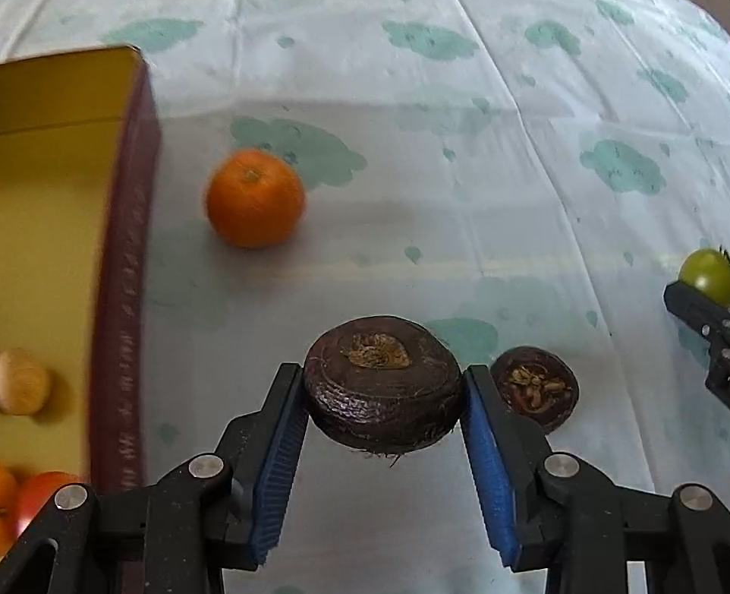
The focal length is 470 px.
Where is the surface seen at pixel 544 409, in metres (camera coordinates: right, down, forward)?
(0.066, 0.043, 0.161)

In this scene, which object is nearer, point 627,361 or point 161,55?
point 627,361

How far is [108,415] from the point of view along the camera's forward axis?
11.9 centimetres

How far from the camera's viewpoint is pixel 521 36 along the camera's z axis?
30.7 cm

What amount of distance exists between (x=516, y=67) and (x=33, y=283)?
1.039ft

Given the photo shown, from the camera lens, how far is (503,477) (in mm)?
77

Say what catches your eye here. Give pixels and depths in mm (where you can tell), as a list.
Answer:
- loose orange (256, 198): 169 mm
- dark brown water chestnut (385, 393)
- gold-lined tin (9, 168): 186 mm

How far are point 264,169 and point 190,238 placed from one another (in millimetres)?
46

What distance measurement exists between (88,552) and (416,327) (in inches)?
3.78

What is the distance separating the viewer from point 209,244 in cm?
19.0

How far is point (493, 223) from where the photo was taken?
0.719 feet

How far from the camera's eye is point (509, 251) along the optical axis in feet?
0.701

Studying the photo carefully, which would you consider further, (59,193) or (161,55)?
(161,55)

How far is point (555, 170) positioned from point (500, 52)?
112 mm

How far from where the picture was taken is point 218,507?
0.074m

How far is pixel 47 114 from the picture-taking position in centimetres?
18.9

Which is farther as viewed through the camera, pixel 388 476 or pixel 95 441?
pixel 388 476

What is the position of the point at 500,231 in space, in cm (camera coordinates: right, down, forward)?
(6.5, -3.1, 21.8)
